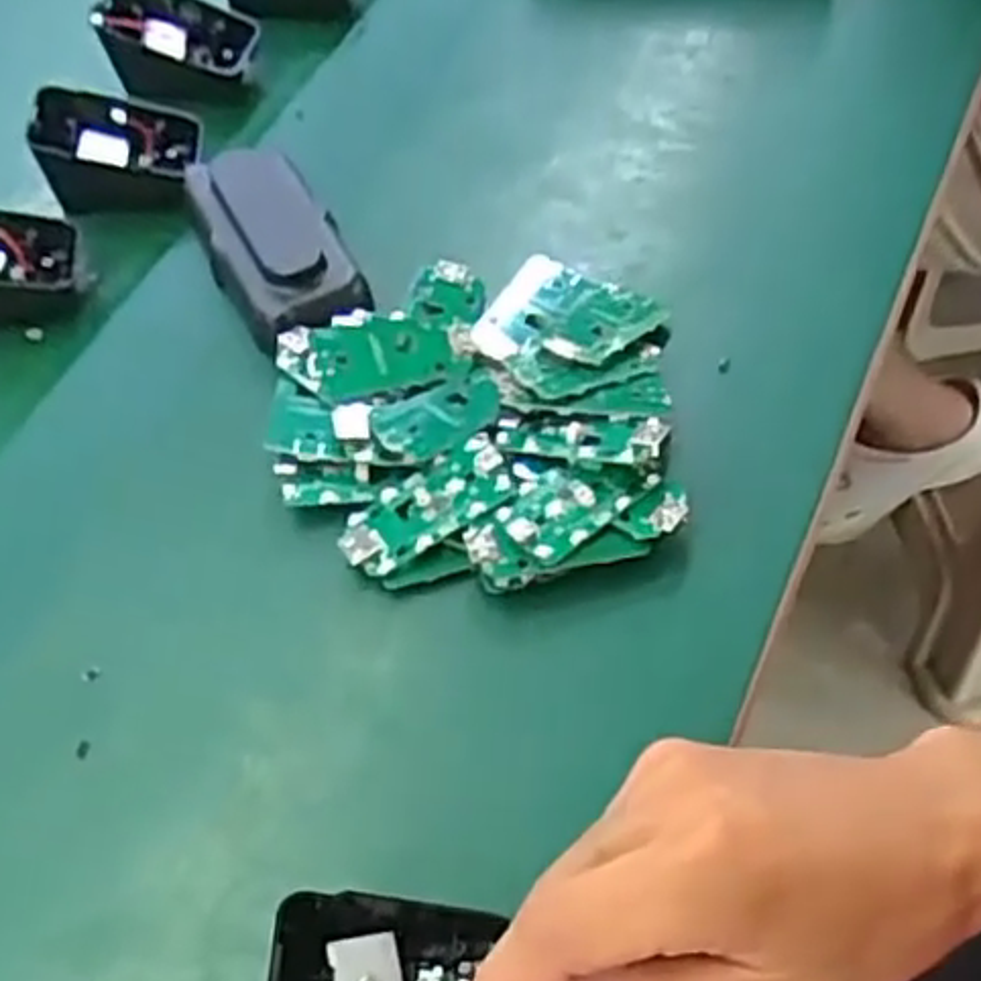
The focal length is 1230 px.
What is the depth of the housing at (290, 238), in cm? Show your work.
Opposite edges: (226, 150), (314, 326)
Actual span: about 8.1 cm
Apparent span = sqrt((314 - 226)^2 + (326 - 150)^2) = 197 px
Distance from the camera = focal length * actual span / apparent span = 1230 * 8.1 / 197 = 50.6 cm
